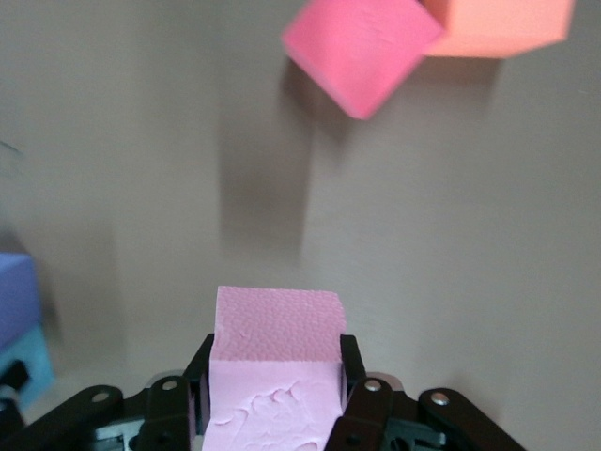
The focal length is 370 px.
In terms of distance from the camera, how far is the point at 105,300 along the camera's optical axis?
30.2 cm

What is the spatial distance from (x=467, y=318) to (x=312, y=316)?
0.646ft

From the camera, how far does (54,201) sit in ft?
0.92

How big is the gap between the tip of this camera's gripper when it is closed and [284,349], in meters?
0.03

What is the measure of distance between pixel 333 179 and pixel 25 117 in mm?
228

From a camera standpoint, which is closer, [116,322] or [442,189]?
[442,189]

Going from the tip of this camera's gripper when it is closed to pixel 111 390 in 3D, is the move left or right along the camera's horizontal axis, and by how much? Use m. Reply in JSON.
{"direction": "left", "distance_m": 0.049}

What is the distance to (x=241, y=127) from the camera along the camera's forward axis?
0.26m

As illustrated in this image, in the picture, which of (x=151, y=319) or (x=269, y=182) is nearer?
(x=269, y=182)

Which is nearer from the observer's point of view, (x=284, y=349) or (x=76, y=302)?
(x=284, y=349)

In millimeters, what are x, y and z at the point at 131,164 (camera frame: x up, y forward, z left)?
(48, 270, 128)

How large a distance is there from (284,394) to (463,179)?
0.676 ft

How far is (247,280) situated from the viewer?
0.968 feet

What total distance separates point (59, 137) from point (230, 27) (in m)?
0.15

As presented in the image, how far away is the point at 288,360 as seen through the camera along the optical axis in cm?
13.4

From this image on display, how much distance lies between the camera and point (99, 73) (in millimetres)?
252

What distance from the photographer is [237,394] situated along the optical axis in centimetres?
13.5

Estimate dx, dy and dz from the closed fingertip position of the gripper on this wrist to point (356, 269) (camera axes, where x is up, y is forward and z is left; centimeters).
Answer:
(3.1, 12.6, -5.2)

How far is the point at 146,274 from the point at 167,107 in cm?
13.3

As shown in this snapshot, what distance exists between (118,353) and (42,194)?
0.481ft

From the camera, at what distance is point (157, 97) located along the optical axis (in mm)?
256

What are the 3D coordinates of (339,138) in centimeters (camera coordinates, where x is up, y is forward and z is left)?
(6.5, 26.1, -2.6)

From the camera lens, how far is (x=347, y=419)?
0.300 ft

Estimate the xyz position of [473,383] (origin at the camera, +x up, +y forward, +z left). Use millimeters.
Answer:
(-137, 320, -151)

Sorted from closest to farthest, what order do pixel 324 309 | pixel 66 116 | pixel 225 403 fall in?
1. pixel 225 403
2. pixel 324 309
3. pixel 66 116

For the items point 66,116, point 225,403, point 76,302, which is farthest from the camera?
point 76,302

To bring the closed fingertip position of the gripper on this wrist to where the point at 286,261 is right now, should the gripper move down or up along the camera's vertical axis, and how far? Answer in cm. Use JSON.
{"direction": "up", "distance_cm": 3.7}
